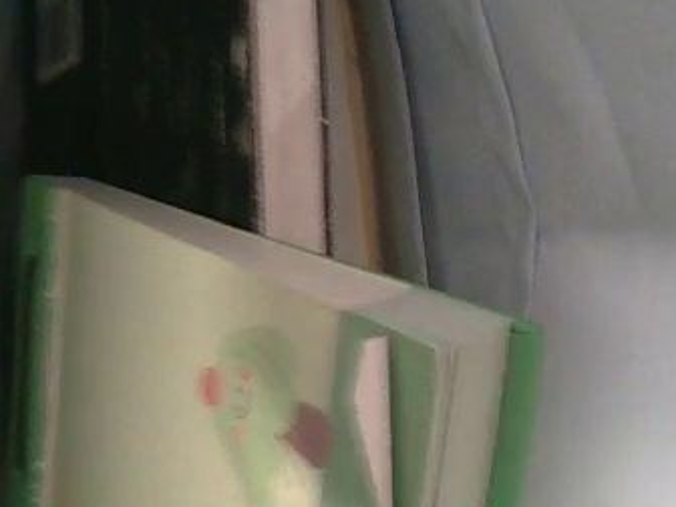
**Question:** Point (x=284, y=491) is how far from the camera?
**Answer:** 11.4 cm

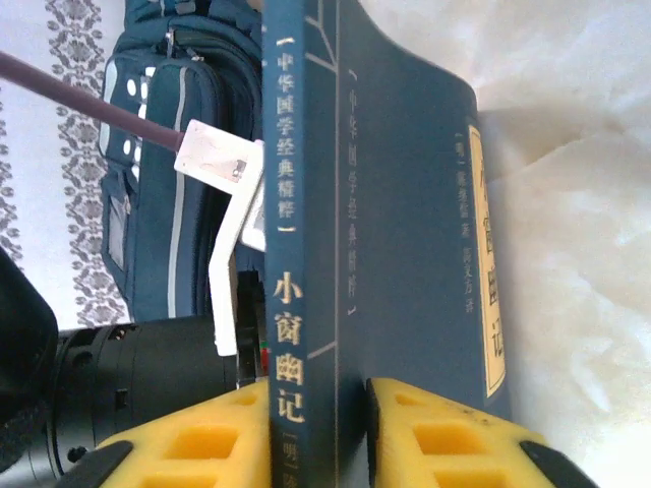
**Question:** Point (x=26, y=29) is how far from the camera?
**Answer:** 56.0 cm

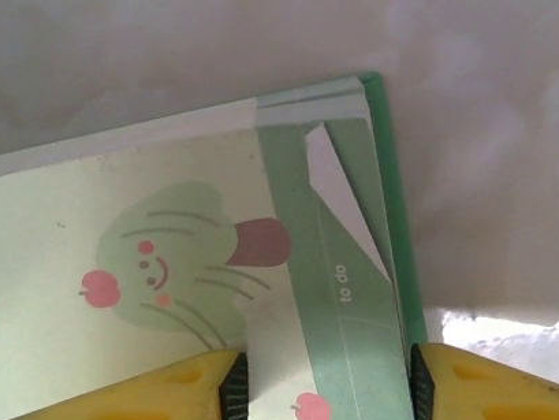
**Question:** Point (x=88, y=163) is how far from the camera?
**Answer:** 8.9 cm

